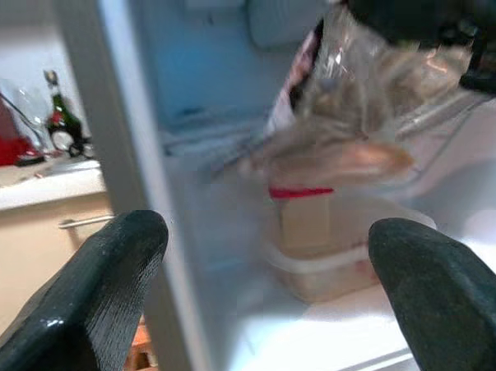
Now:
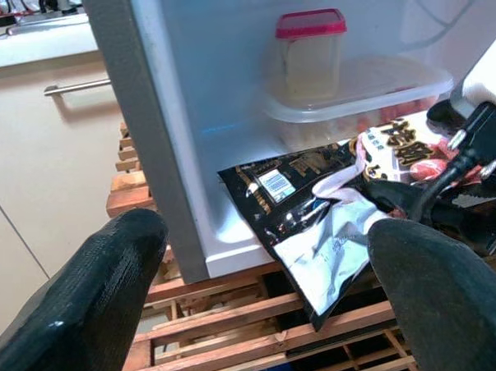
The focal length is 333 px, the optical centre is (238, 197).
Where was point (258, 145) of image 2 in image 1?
[260, 287]
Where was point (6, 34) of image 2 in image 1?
[36, 176]
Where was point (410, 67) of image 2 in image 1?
[395, 211]
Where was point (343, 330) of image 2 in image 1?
out of view
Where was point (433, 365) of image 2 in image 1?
on the gripper
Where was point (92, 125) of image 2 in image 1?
hidden
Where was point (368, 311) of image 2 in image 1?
out of view
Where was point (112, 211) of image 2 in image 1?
hidden
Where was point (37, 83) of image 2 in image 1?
[55, 217]
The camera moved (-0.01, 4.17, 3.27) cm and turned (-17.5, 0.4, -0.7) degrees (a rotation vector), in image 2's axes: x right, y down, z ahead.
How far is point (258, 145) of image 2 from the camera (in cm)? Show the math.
Same point in image 1: (260, 287)
Lens distortion: small
Without the rotation = (260, 287) rotated by (17.5, -0.4, 0.7) degrees = (256, 183)
Disparity in y = 183 - 145 = 38 px
Pixels from centre = 183 - 197 = -14 px
Depth = (focal length * move down - pixels from centre * move ahead) / disparity = (333 * 4.17 - (-14) * 3.27) / 38 = (1388.61 - (-45.78)) / 38 = 1434.39 / 38 = 37.7 cm
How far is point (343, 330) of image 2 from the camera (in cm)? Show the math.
Same point in image 1: out of view, so can't triangulate
Estimated depth: about 24.1 cm
